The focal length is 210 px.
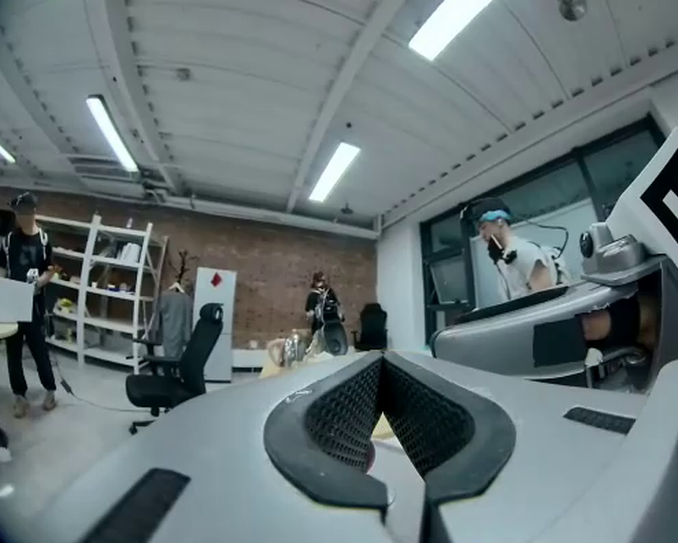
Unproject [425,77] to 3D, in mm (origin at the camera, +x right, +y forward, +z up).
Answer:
(635, 1166, 1581)

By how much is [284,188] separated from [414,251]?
2.40 meters

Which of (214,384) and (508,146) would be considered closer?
(508,146)

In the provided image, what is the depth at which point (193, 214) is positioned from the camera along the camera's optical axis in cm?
321.3

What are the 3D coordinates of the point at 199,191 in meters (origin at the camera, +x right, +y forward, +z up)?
(-2.504, 3.266, 1.328)

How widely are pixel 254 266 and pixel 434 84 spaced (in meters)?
3.51

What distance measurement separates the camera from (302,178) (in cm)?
257.8

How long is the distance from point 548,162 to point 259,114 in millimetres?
3213

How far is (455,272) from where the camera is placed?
2879 mm

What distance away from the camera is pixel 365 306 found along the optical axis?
13.470ft

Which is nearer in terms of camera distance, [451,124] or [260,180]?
[451,124]

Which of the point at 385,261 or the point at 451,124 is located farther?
the point at 385,261

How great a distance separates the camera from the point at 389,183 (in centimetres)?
284.5

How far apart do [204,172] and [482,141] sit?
3.78 meters

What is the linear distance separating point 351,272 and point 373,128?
273.6cm

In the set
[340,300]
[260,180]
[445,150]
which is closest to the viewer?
[445,150]

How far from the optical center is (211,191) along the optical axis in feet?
10.78

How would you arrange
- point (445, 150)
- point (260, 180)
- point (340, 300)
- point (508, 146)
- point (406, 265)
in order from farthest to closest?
point (340, 300)
point (406, 265)
point (260, 180)
point (445, 150)
point (508, 146)

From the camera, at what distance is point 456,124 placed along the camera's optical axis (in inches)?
61.97

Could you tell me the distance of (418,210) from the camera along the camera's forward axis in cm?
305.8

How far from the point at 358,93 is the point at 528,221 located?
2277 millimetres

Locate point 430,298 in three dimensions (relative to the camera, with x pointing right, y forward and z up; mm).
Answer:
(1527, 3265, -477)

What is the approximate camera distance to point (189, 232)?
124.98 inches
